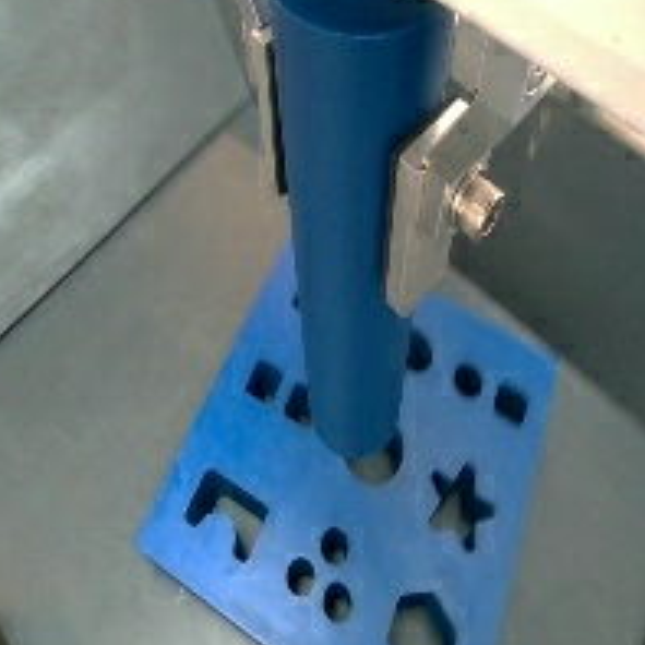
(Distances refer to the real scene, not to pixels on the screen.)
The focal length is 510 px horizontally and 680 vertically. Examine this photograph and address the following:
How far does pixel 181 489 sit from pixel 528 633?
25.7cm

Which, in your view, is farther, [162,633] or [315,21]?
[162,633]

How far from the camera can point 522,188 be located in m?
0.39

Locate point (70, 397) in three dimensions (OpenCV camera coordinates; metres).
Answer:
(-0.216, 0.049, 0.439)

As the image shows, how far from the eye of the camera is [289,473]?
35.8 cm

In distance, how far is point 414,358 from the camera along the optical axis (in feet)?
1.40

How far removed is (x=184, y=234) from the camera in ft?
1.65

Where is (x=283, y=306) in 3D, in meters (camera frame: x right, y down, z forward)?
(-0.031, -0.010, 0.411)

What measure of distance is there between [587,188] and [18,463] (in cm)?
46.5

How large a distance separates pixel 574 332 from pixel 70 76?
0.49 metres

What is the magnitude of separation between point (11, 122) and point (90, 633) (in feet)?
1.10

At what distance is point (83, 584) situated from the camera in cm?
38.0

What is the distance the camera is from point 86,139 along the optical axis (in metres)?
0.49

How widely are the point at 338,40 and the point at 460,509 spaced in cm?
34.2

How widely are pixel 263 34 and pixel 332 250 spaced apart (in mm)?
43

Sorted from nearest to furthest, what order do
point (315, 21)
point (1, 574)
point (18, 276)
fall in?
point (315, 21)
point (1, 574)
point (18, 276)

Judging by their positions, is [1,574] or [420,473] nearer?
[420,473]

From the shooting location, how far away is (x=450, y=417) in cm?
37.2

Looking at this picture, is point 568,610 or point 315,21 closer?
point 315,21

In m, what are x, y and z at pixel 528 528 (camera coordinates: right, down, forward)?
(0.158, 0.119, 0.390)

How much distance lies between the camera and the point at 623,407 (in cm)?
42.1

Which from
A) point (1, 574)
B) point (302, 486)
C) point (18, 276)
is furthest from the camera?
point (18, 276)

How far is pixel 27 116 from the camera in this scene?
1.523 feet
